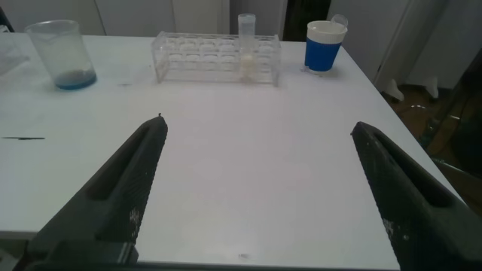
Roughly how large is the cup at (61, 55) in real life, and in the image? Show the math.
Real size ≈ 12.2 cm
Opposite edges: (49, 21), (73, 89)
Size in the image = √((73 - 49)² + (89 - 21)²) = 72 px
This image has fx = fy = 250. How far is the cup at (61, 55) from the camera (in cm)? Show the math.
Distance from the camera = focal length · real size / size in the image = 250 · 12.2 / 72 = 42.4 cm
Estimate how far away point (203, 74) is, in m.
0.499
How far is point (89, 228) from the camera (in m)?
0.066
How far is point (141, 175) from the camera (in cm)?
9.3
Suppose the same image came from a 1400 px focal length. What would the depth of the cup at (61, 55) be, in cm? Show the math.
Distance from the camera = focal length · real size / size in the image = 1400 · 12.2 / 72 = 237.2 cm
